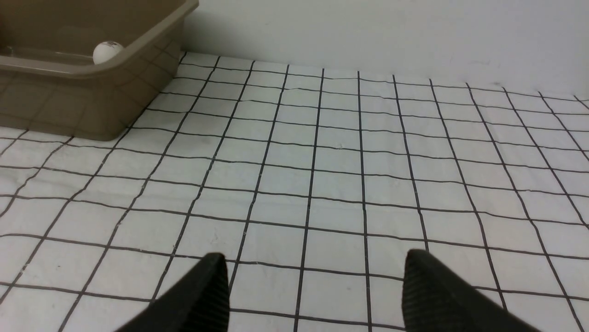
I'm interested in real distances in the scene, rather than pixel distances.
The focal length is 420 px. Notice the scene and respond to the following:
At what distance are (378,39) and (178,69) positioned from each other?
0.266m

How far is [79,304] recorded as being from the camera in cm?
27.4

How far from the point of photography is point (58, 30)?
0.543m

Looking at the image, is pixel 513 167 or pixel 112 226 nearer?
pixel 112 226

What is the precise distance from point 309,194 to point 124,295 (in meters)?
0.167

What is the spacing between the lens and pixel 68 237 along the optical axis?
317 mm

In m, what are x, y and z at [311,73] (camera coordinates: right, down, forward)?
(0.011, -0.135, 0.566)

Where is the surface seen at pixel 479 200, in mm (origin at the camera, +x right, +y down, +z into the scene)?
(160, 24, 380)

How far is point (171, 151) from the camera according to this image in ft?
1.346

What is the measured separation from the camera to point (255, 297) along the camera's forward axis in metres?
0.285

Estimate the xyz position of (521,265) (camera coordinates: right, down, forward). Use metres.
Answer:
(0.167, 0.070, 0.322)

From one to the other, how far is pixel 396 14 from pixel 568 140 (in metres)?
0.249

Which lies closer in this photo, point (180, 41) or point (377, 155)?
point (377, 155)

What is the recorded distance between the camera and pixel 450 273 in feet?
0.331

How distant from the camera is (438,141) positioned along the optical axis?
453 mm

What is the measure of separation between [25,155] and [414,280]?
0.407 m

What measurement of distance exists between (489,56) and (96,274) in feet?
1.682

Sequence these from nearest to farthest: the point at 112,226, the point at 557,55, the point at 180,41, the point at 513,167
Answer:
the point at 112,226 < the point at 513,167 < the point at 180,41 < the point at 557,55

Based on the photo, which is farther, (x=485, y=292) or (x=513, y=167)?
(x=513, y=167)

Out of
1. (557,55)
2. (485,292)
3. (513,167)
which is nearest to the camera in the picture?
(485,292)

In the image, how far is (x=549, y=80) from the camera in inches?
21.85

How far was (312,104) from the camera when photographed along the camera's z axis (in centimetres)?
50.2

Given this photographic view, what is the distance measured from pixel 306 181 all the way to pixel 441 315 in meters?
0.296
